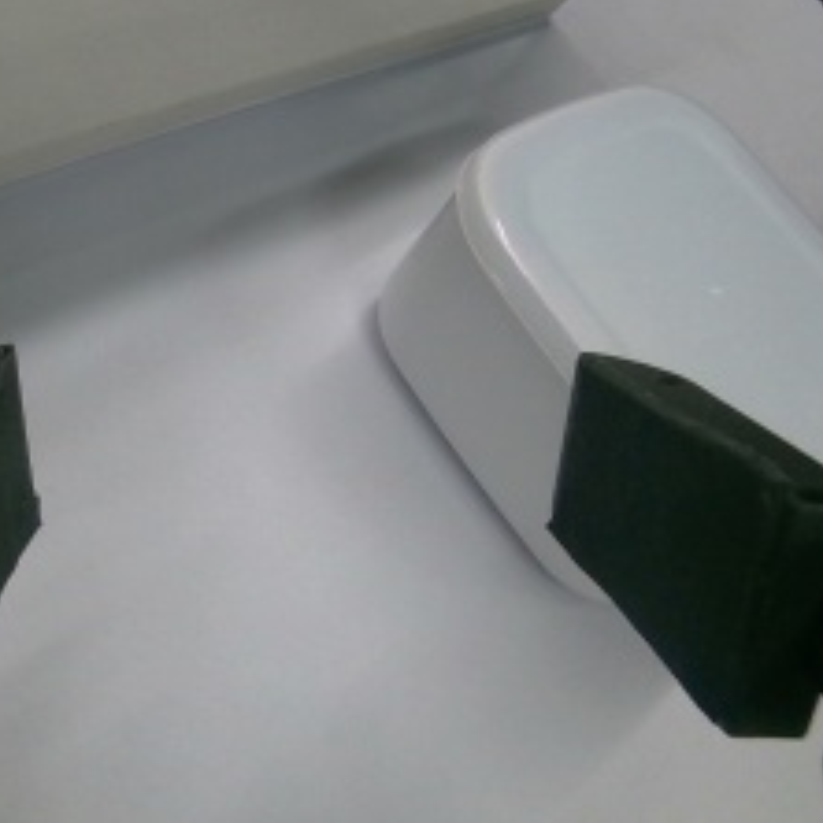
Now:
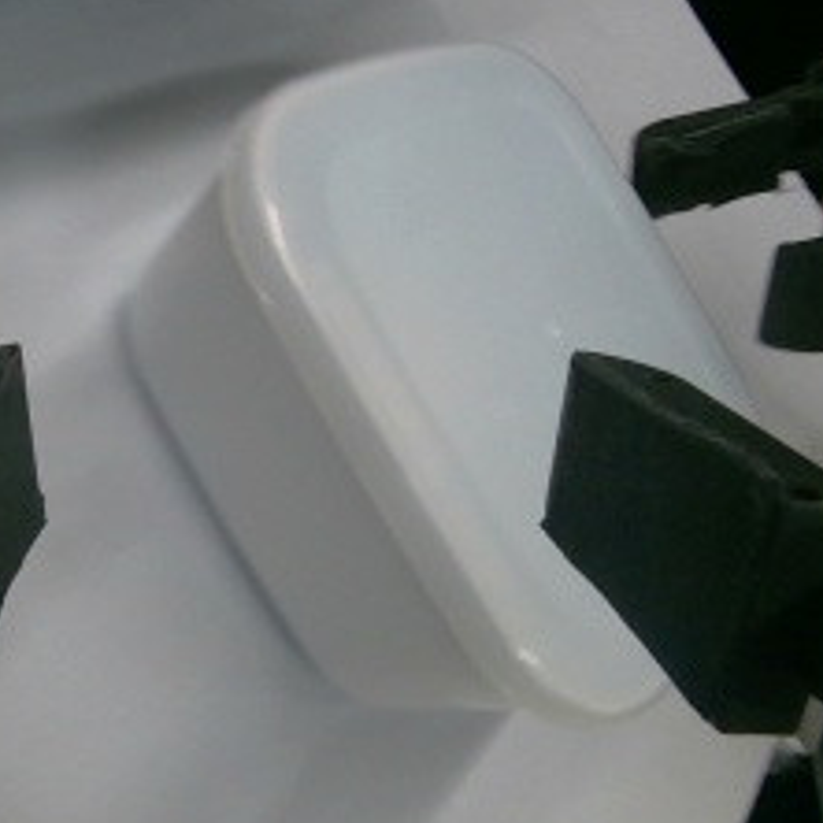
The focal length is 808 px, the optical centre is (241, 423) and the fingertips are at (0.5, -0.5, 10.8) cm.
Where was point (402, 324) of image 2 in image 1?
[600, 291]
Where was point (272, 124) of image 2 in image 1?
[490, 156]
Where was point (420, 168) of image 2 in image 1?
[601, 180]
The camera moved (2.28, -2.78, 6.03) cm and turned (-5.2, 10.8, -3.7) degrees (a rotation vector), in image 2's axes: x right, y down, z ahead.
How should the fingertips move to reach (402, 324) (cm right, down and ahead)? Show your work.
Same point in image 1: (600, 291)
Lens distortion: small
Without the rotation = (600, 291) rotated by (5.2, -10.8, 3.7) degrees = (444, 243)
Parallax in y = 243 − 324 = -81 px
Pixels from centre = 243 − 423 = -180 px
Depth = (focal length × move down − pixels from centre × move ahead) ÷ parallax = (808 × (-2.78) − (-180) × 6.03) ÷ (-81) = (-2246.24 − (-1085.4)) ÷ (-81) = -1160.84 ÷ (-81) = 14.3 cm
Right of the camera = (x − centre x) × depth ÷ focal length = (402 − 241) × 14.3 ÷ 808 = 2.8 cm
Down from the camera = (y − centre y) × depth ÷ focal length = (324 − 423) × 14.3 ÷ 808 = -1.8 cm
From the fingertips = (right, down, depth) − fingertips = (2.8, -1.8, 14.3) − (0.5, -0.5, 10.8) = (2.3, -1.3, 3.5) cm
Between the fingers? no
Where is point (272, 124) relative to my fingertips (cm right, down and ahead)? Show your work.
Same point in image 1: (490, 156)
Lens distortion: small
Without the rotation = (490, 156) rotated by (5.2, -10.8, 3.7) degrees = (355, 97)
Parallax in x = 355 − 272 = 83 px
Pixels from centre = 355 − 241 = 114 px
Depth = (focal length × move right − pixels from centre × move ahead) ÷ parallax = (808 × 2.28 − 114 × 6.03) ÷ 83 = (1842.24 − 687.42) ÷ 83 = 1154.82 ÷ 83 = 13.9 cm
Right of the camera = (x − centre x) × depth ÷ focal length = (272 − 241) × 13.9 ÷ 808 = 0.5 cm
Down from the camera = (y − centre y) × depth ÷ focal length = (124 − 423) × 13.9 ÷ 808 = -5.1 cm
From the fingertips = (right, down, depth) − fingertips = (0.5, -5.1, 13.9) − (0.5, -0.5, 10.8) = (0.0, -4.6, 3.1) cm
Between the fingers? no
